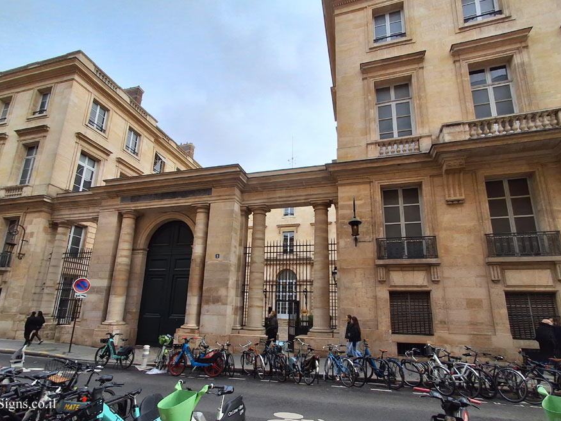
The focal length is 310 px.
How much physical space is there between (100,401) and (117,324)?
9.87 m

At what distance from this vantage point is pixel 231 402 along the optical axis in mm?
3091

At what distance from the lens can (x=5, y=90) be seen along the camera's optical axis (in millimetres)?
19230

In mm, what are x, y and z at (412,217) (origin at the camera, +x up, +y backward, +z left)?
(-236, -10945, -4595)

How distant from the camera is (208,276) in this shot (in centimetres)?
1171

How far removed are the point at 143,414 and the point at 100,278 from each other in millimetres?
11780

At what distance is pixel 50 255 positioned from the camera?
50.5 ft

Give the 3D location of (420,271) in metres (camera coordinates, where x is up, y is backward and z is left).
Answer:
(-1.94, -9.96, -4.44)

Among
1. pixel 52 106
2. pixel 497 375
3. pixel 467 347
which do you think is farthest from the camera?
pixel 52 106

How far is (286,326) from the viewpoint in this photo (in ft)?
61.6

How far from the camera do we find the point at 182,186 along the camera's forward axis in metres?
13.1

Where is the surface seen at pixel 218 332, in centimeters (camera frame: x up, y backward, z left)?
(-428, -1100, 218)

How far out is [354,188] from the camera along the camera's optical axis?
1133 centimetres

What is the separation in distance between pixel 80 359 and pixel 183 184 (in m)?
6.98

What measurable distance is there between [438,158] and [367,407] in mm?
7650

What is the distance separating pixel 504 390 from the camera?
279 inches

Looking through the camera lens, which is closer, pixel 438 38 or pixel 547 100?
pixel 547 100

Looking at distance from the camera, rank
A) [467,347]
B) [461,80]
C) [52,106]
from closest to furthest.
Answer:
[467,347]
[461,80]
[52,106]

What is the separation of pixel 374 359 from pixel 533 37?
12008 mm

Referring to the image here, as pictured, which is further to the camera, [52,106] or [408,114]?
[52,106]

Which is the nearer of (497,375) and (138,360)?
(497,375)

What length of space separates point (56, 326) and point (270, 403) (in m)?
13.2

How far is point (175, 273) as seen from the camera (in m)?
13.4
